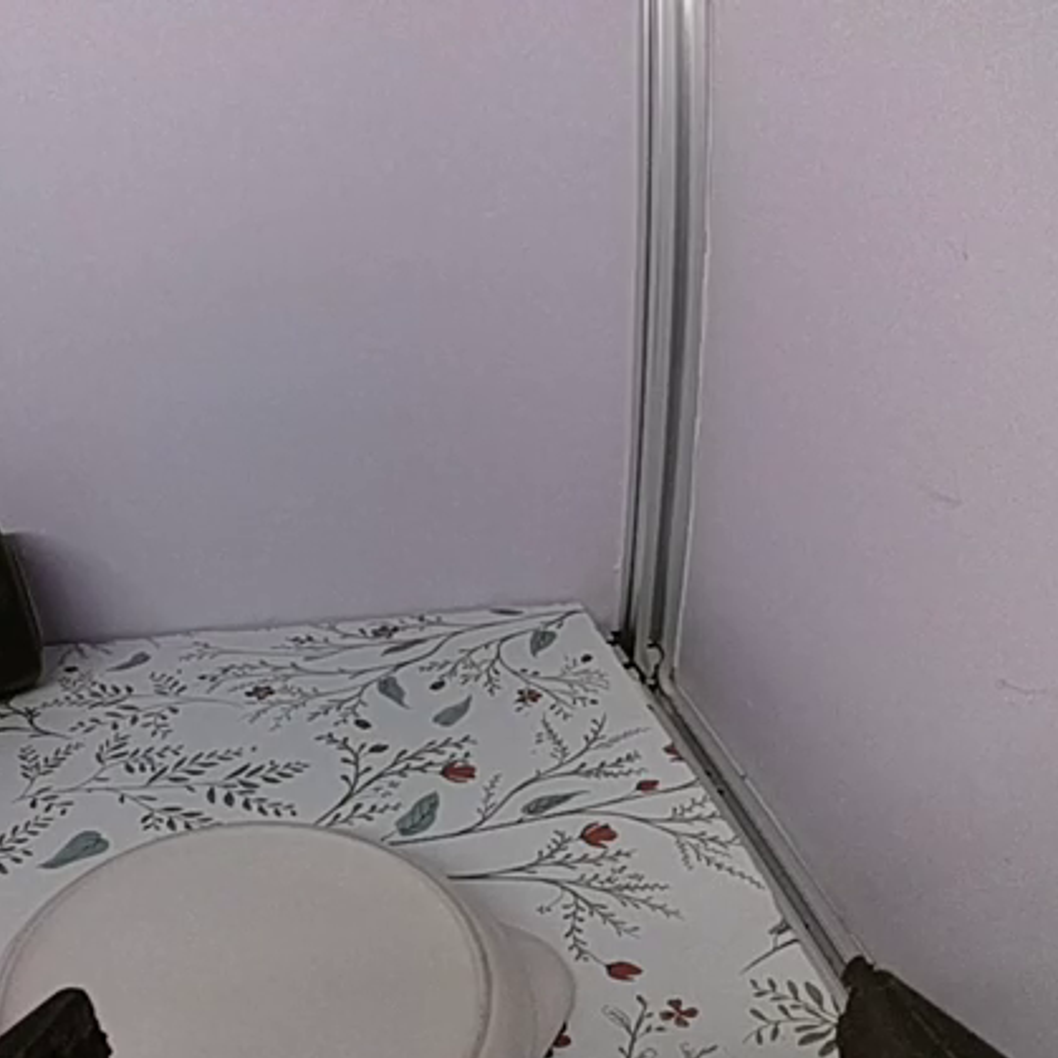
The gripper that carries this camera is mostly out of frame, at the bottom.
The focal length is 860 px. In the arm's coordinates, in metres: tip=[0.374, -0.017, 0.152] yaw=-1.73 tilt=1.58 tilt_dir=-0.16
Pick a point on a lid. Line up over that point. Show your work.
Lid: pixel (284, 978)
Spot straight below the gripper: below the picture
Error right in the picture ≈ -0.059 m
Error up in the picture ≈ 0.111 m
Picture right, in the arm's axes = (cos(yaw), sin(yaw)) = (cos(-1.73), sin(-1.73)) = (-0.159, -0.987)
Picture up, in the arm's axes = (-sin(yaw), cos(yaw)) = (0.987, -0.159)
Move = error right * picture right + error up * picture up = -0.059 * (-0.159, -0.987) + 0.111 * (0.987, -0.159) = (0.119, 0.041) m
New position = tip + move = (0.374, -0.017) + (0.119, 0.041) = (0.493, 0.024) m
Length of the move = sqrt(0.119^2 + 0.041^2) = 0.126 m
Lined up before the move (within 0.02 m)? 0.126 >= 0.02, so no
